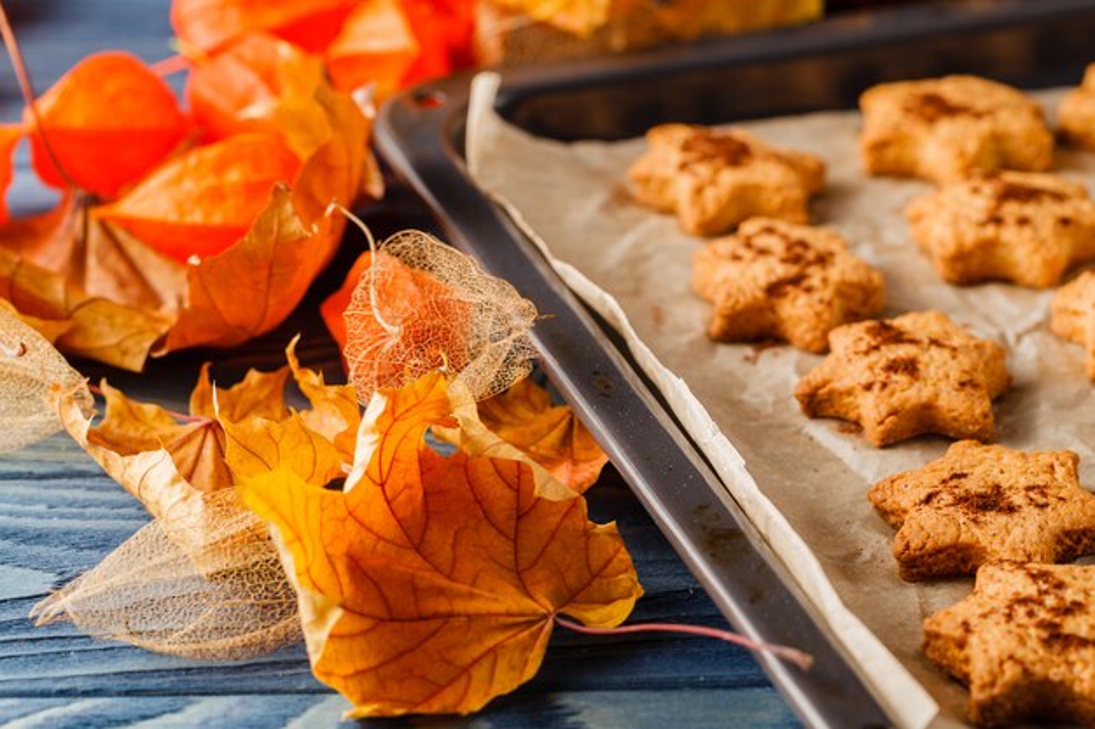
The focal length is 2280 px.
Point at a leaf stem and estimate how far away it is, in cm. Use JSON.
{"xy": [700, 631], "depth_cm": 50.1}
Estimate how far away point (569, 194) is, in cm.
70.9
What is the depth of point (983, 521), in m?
0.538
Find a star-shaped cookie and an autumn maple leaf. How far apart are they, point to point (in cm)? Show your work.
Star-shaped cookie: pixel (908, 378), depth ≈ 59.5 cm
Autumn maple leaf: pixel (432, 563), depth ≈ 52.8 cm
Difference across the image ≈ 12.8 cm
Depth difference = 59.5 - 52.8 = 6.7 cm
Total distance = sqrt(difference across the image^2 + depth difference^2) = sqrt(12.8^2 + 6.7^2) = 14.4 cm
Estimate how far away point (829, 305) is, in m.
0.631
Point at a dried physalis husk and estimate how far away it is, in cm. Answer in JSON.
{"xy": [186, 588], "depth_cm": 53.7}
